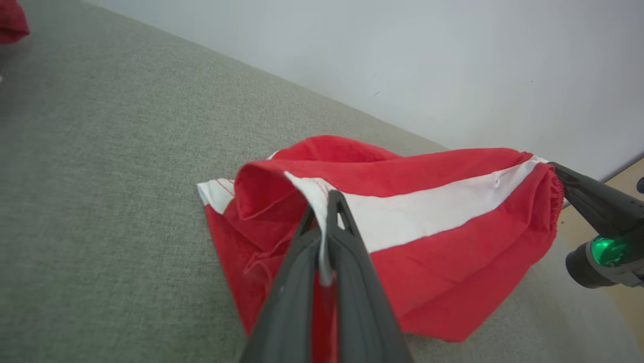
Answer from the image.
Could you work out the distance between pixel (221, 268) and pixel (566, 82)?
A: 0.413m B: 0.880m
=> B: 0.880m
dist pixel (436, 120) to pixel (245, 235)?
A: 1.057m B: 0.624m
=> B: 0.624m
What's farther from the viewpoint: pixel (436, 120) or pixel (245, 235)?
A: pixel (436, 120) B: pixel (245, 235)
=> A: pixel (436, 120)
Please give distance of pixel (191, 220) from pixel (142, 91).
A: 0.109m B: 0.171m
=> A: 0.109m
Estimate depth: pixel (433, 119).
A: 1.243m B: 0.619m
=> B: 0.619m
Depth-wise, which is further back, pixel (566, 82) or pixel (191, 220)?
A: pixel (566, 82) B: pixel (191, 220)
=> A: pixel (566, 82)
